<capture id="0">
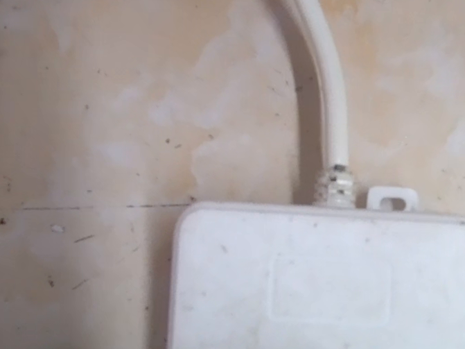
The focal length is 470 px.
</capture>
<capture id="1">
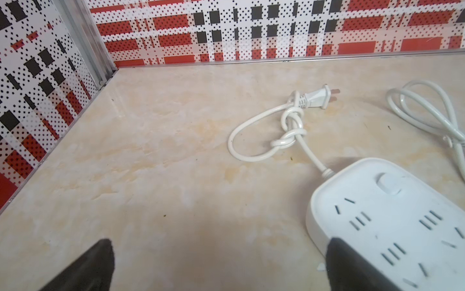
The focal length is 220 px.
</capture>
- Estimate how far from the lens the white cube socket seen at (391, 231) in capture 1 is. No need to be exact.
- 17 centimetres
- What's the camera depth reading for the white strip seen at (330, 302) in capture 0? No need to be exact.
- 10 centimetres
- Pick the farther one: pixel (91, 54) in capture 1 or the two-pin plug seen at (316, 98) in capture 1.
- pixel (91, 54) in capture 1
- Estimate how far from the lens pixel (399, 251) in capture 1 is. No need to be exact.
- 16 centimetres
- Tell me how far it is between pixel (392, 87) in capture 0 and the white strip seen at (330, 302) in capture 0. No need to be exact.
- 7 centimetres
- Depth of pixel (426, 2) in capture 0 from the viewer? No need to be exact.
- 14 centimetres
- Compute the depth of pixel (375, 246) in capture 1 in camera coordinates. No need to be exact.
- 16 centimetres
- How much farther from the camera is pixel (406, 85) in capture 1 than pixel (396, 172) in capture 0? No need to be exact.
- 18 centimetres
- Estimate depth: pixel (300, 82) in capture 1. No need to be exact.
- 35 centimetres
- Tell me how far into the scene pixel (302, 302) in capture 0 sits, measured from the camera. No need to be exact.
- 10 centimetres
